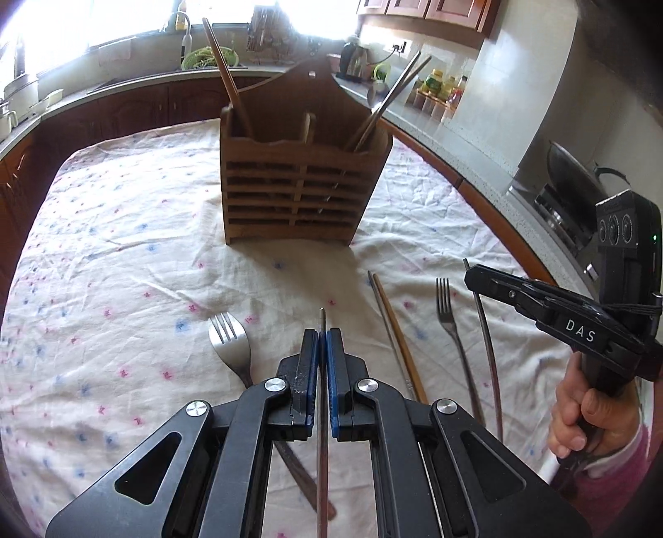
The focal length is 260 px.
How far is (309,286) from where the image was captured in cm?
24.5

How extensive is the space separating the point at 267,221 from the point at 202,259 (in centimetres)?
7.6

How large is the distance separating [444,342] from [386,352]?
0.236ft

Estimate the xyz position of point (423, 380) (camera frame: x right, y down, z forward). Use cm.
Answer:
(9.6, 9.9, 20.5)

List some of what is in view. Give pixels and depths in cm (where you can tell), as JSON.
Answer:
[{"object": "thin metal chopstick", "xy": [322, 319]}, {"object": "tablecloth", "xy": [124, 248], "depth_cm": 21.9}, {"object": "broad fork", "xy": [230, 344], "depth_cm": 18.3}, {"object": "wok", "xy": [576, 174]}, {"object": "slatted wooden utensil holder", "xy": [298, 182], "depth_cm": 21.8}, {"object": "slim fork", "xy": [448, 315], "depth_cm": 26.0}]

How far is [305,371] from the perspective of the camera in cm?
8.9

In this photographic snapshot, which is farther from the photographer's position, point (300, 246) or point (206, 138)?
point (206, 138)

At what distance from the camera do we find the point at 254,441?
0.06 m

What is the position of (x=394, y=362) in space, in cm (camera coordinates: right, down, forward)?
(6.7, 8.1, 21.2)

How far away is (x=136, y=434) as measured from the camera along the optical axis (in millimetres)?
121

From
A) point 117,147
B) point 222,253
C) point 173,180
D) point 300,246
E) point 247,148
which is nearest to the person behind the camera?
point 247,148

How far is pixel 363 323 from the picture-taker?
23.2cm

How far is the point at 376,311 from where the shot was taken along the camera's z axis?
0.24 m

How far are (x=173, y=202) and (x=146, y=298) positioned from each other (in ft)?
0.47

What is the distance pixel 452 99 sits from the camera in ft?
2.76

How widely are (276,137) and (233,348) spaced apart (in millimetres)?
197

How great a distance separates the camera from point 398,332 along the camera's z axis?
0.23 meters

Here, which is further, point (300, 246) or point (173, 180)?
point (173, 180)
